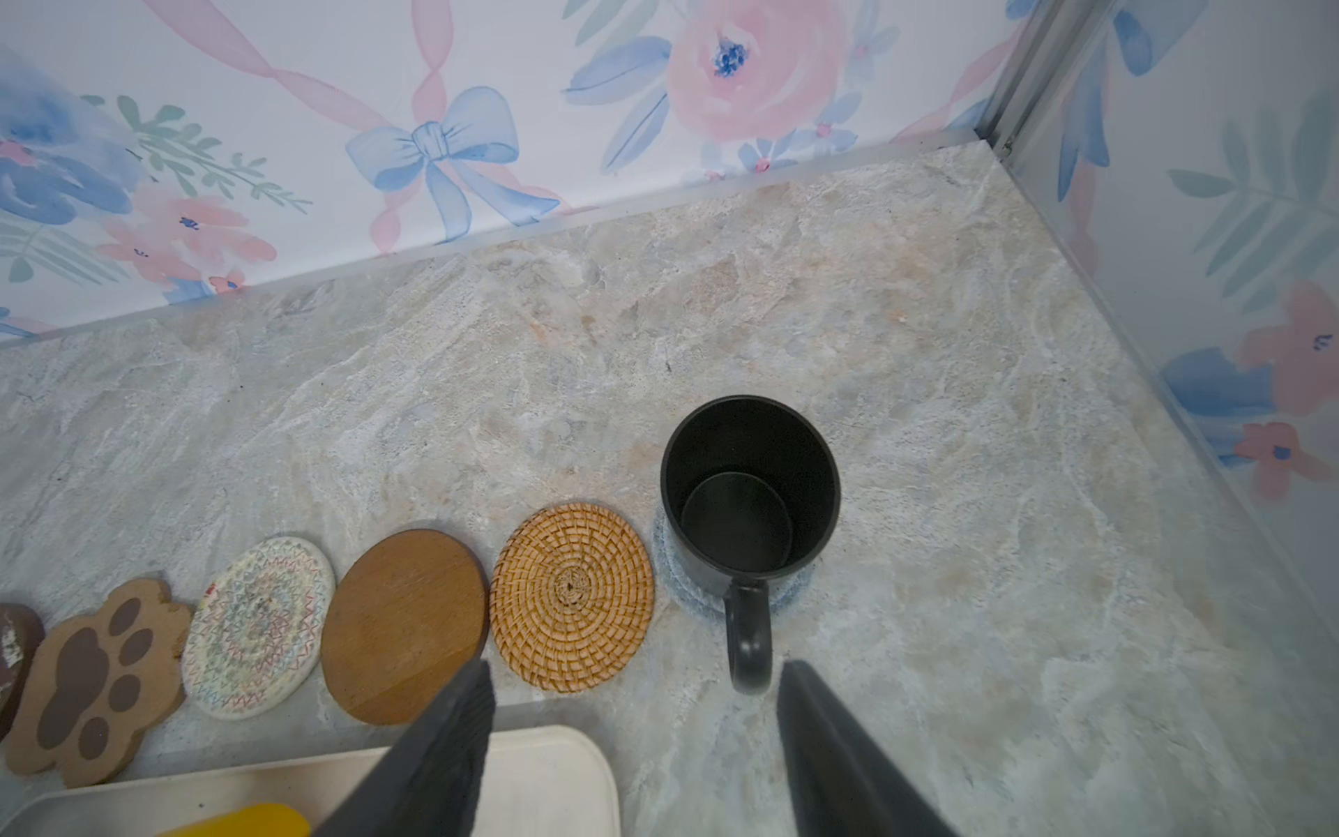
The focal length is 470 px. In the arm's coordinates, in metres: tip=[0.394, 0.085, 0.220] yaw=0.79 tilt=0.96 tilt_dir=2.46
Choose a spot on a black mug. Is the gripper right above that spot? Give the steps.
Black mug: pixel (750, 489)
Going straight down, the gripper lands at: (679, 684)
Error right in the picture ≈ 0.051 m
Error up in the picture ≈ 0.103 m
Picture right, in the arm's axes = (cos(yaw), sin(yaw)) = (cos(0.79), sin(0.79)) = (0.704, 0.710)
Picture up, in the arm's axes = (-sin(yaw), cos(yaw)) = (-0.710, 0.704)
Move = error right × picture right + error up × picture up = 0.051 × (0.704, 0.710) + 0.103 × (-0.710, 0.704) = (-0.037, 0.109) m
Goal = tip + move = (0.394, 0.085) + (-0.037, 0.109) = (0.357, 0.194) m
Length of the move = √((-0.037)² + 0.109²) = 0.115 m
Lined up (within 0.02 m)? 0.115 ≥ 0.02, so no
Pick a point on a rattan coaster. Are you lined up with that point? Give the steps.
Rattan coaster: pixel (574, 585)
Going straight down, the gripper lands at: (679, 684)
Error right in the picture ≈ -0.064 m
Error up in the picture ≈ 0.053 m
Picture right, in the arm's axes = (cos(yaw), sin(yaw)) = (cos(0.79), sin(0.79)) = (0.704, 0.710)
Picture up, in the arm's axes = (-sin(yaw), cos(yaw)) = (-0.710, 0.704)
Move = error right × picture right + error up × picture up = -0.064 × (0.704, 0.710) + 0.053 × (-0.710, 0.704) = (-0.083, -0.008) m
Goal = tip + move = (0.394, 0.085) + (-0.083, -0.008) = (0.311, 0.077) m
Length of the move = √((-0.083)² + (-0.008)²) = 0.083 m
Lined up (within 0.02 m)? 0.083 ≥ 0.02, so no
